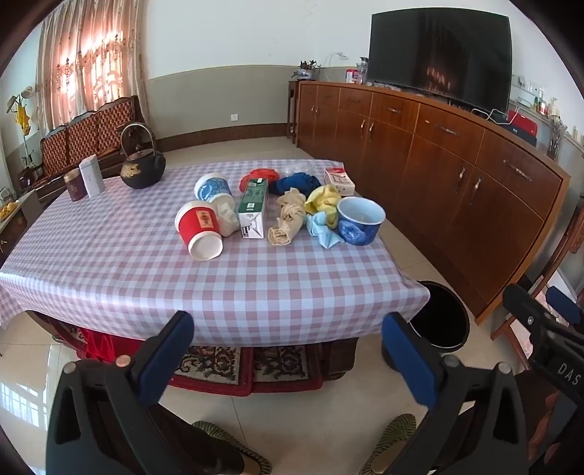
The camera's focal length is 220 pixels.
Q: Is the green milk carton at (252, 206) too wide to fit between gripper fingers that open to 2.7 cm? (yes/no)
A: Yes
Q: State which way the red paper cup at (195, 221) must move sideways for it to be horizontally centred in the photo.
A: right
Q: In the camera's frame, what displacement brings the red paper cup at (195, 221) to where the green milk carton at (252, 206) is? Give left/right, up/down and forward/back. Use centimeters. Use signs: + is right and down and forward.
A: (8.2, -2.6, 3.4)
